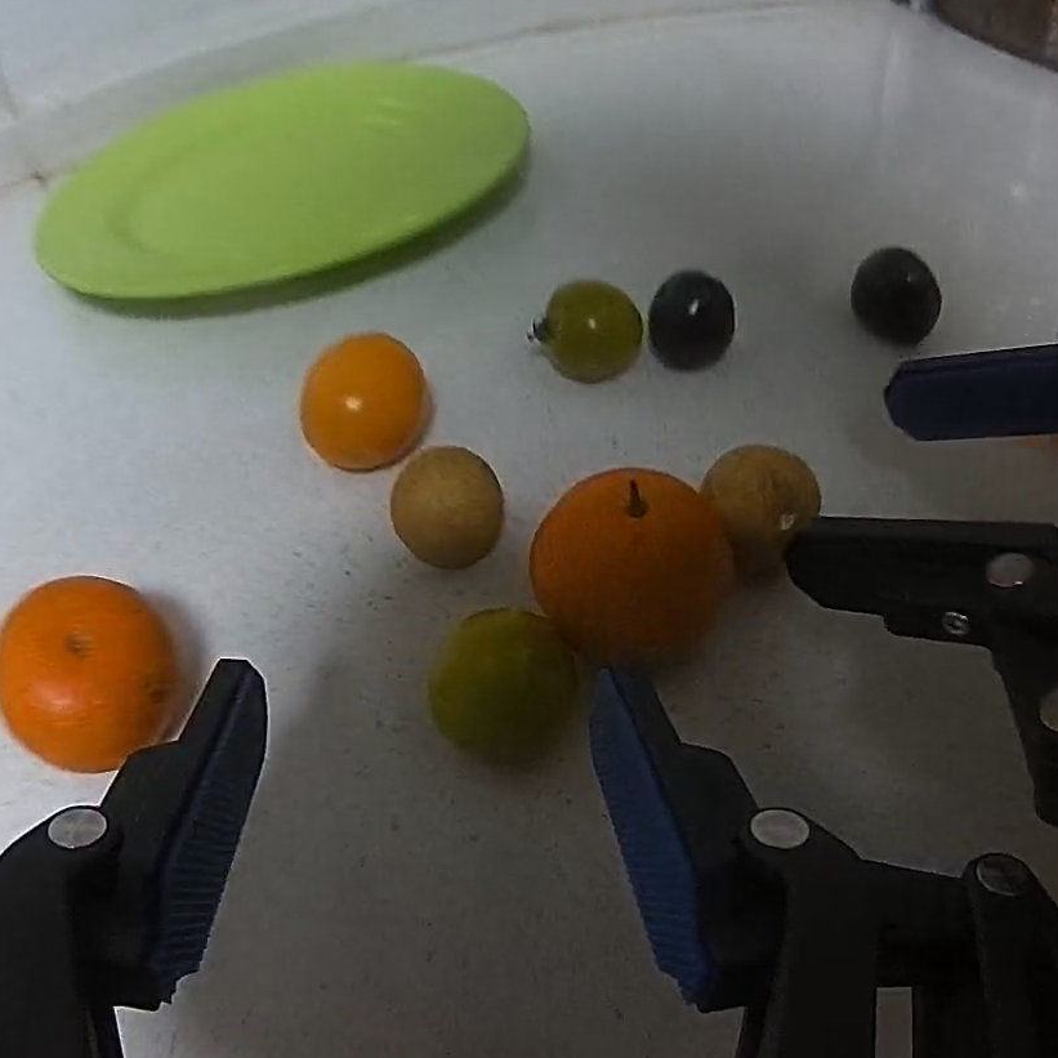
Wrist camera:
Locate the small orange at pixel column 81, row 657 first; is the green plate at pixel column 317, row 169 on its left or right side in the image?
right
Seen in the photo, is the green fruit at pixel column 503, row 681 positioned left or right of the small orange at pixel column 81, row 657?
right
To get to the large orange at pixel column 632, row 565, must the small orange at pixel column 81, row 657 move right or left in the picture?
right
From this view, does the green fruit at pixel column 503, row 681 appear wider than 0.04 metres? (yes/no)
no
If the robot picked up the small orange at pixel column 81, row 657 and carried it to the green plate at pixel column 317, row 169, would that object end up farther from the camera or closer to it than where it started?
farther
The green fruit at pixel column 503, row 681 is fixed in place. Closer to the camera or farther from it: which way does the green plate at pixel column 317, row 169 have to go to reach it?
closer
